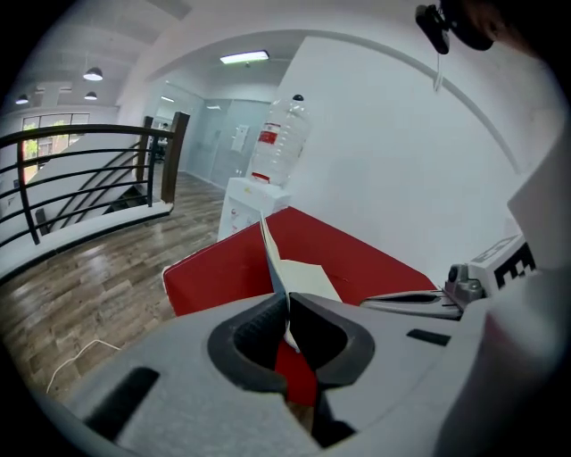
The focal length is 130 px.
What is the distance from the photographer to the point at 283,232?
1.677ft

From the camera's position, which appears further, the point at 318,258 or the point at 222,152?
the point at 222,152

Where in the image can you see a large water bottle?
(278, 144)

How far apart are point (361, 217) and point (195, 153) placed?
15.584ft

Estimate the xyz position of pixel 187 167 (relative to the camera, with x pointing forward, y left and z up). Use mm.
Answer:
(3621, 3212, 1969)

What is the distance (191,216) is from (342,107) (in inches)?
82.55

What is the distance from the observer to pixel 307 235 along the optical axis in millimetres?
577

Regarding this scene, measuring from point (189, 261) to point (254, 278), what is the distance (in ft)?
0.453

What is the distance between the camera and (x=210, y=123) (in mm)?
3033

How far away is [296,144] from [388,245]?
84.7 cm

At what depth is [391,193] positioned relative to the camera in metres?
0.686

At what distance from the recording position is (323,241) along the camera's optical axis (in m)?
0.576

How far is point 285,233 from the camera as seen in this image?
1.681ft

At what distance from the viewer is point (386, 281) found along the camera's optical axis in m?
0.448

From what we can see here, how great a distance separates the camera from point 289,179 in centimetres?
85.4

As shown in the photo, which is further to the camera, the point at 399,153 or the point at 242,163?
the point at 242,163

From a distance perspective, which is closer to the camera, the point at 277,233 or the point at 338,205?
the point at 277,233

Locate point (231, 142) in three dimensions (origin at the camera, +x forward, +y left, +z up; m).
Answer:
(3.031, 1.419, 2.221)
